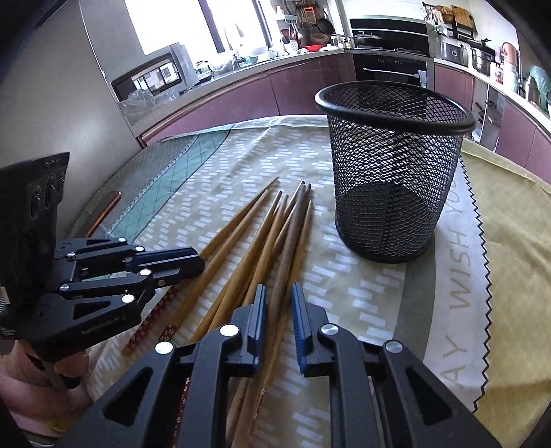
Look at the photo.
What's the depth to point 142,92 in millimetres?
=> approx. 439 millimetres
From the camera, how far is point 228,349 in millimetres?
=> approx. 71 millimetres
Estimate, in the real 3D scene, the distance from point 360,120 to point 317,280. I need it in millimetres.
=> approx. 98 millimetres
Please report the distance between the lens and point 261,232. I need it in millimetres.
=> approx. 165 millimetres
